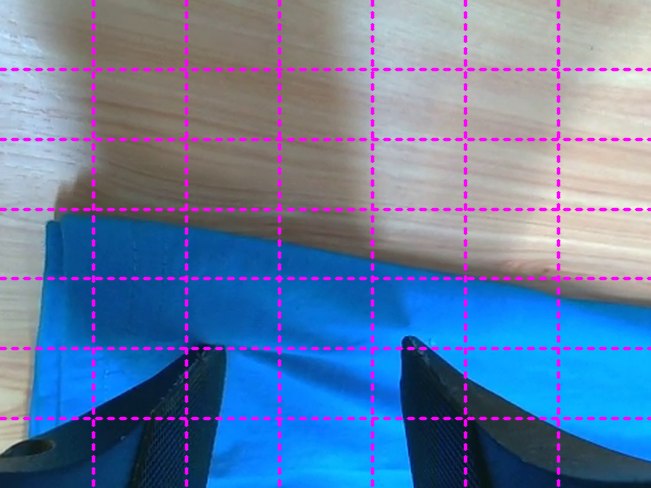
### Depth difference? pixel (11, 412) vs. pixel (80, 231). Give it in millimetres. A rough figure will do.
32 millimeters

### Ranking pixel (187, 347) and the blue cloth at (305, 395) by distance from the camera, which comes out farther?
the blue cloth at (305, 395)

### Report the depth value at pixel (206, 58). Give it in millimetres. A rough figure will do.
105 millimeters

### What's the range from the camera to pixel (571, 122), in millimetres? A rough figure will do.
134 millimeters

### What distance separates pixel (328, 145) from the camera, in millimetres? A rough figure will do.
123 millimeters

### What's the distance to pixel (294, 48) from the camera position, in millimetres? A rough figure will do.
108 millimeters

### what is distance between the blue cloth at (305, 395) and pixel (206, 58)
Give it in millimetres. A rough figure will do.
105 millimeters

